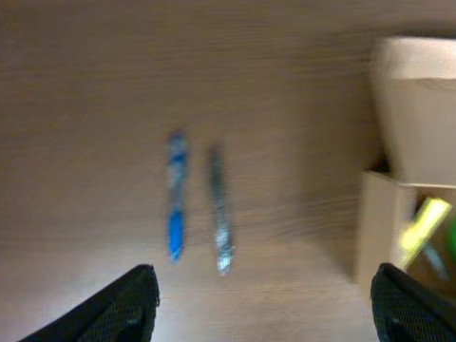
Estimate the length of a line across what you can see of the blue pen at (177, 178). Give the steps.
True size ≈ 14.5 cm
Opposite edges: (177, 131), (177, 260)
Apparent size = 260 − 131 = 129 px
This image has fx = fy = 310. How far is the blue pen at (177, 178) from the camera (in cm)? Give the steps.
Distance = focal length × true size / apparent size = 310 × 14.5 / 129 = 34.8 cm
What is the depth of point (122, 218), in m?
0.348
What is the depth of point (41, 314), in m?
0.362
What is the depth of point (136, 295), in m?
0.081
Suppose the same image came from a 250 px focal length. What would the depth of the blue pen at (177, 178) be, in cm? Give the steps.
Distance = focal length × true size / apparent size = 250 × 14.5 / 129 = 28.1 cm
